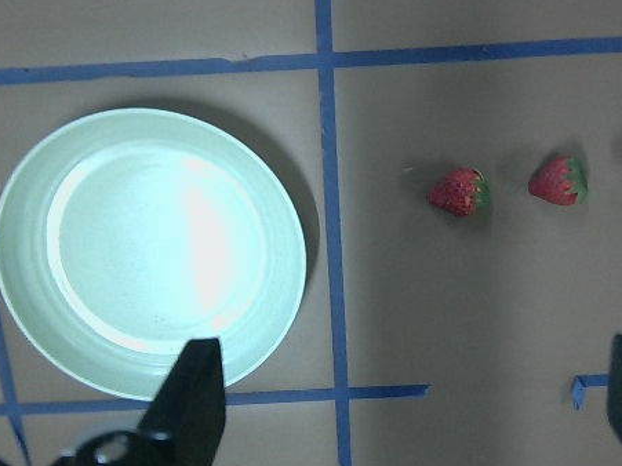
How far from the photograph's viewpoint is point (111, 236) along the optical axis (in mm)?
437

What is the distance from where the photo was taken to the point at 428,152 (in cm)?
41.0

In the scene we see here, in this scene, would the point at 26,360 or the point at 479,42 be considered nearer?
the point at 479,42

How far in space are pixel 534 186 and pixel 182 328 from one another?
0.834 feet

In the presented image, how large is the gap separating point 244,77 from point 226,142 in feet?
0.141

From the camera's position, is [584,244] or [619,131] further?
[584,244]

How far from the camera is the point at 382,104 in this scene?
1.319 ft

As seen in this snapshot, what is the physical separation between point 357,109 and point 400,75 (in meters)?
0.034

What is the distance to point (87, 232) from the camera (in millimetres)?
437

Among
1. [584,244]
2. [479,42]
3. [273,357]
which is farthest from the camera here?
[273,357]

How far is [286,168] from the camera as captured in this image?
42.0 centimetres

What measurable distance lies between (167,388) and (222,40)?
0.309 m

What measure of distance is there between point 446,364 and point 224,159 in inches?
8.31

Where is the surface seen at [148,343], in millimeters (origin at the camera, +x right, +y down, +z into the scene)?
(-111, 76, 460)

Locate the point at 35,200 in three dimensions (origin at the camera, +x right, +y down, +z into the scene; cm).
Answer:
(-17.4, -2.1, 42.4)

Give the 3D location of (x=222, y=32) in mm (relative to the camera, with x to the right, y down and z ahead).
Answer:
(-54, -123, 395)

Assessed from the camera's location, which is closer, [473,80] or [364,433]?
[473,80]

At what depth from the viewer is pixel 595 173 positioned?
15.99 inches

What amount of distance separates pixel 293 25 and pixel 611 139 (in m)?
0.215

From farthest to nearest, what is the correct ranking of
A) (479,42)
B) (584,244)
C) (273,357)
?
1. (273,357)
2. (584,244)
3. (479,42)

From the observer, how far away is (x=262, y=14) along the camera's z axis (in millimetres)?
390

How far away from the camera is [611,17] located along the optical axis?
374 mm

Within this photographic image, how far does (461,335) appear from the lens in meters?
0.450
